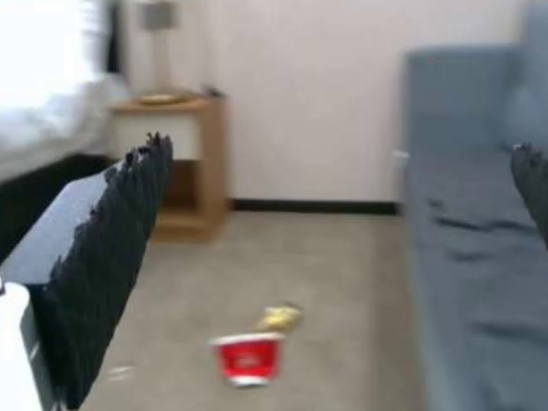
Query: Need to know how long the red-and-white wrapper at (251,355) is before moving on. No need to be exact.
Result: 15 cm.
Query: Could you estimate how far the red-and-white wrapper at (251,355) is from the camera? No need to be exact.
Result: 104 cm.
